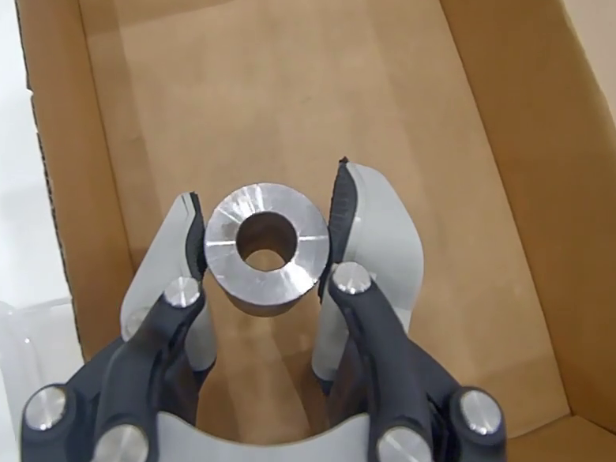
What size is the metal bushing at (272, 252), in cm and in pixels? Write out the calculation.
Real span ≈ 3.7 cm
Opposite edges: (226, 196), (307, 293)
Apparent span = sqrt((307 - 226)^2 + (293 - 196)^2) = 126 px
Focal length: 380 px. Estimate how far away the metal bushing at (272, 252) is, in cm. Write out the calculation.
Depth = focal length * real span / apparent span = 380 * 3.7 / 126 = 11.2 cm
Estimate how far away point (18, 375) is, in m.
0.182
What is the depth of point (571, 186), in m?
0.163
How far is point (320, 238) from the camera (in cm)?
11.3
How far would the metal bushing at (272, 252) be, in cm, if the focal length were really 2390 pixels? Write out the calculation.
Depth = focal length * real span / apparent span = 2390 * 3.7 / 126 = 70.2 cm
